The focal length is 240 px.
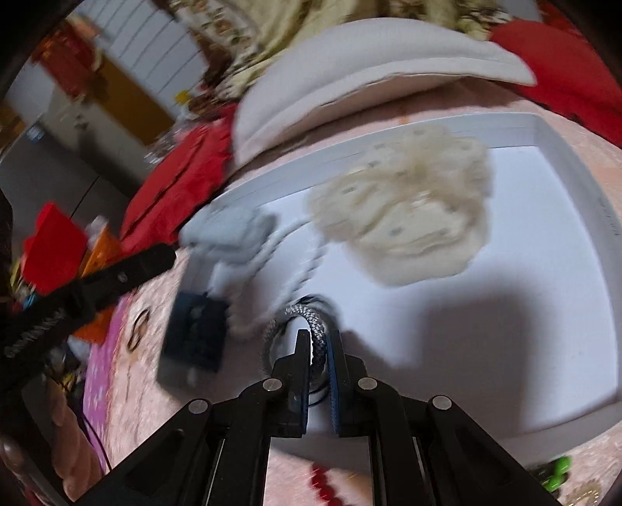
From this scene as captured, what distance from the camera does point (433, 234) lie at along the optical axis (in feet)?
0.381

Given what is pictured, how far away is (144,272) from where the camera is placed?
10.5 cm

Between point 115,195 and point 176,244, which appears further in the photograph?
point 115,195

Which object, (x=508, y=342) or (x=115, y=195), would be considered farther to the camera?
(x=115, y=195)

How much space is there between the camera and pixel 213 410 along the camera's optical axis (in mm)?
65

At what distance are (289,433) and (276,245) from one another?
0.158 metres

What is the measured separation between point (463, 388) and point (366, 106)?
28.7 cm

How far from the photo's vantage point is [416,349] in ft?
0.366

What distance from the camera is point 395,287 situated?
0.133 meters

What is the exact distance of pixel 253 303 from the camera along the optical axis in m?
0.185

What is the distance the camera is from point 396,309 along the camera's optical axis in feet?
0.418

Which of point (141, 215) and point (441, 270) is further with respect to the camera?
point (141, 215)

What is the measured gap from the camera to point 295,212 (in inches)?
8.27

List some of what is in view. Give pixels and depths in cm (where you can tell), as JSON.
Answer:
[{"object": "red bead bracelet", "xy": [327, 487]}, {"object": "dark blue clip", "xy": [196, 331], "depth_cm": 17.1}, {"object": "silver-grey braided bracelet", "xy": [311, 319]}]

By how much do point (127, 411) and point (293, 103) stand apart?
46.2 cm

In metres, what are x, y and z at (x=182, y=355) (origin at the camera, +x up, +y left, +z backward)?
(-0.065, 0.108, -0.169)

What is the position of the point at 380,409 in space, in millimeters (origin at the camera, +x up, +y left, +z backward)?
(-42, -21, -65)

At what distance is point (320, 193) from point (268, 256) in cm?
7.0
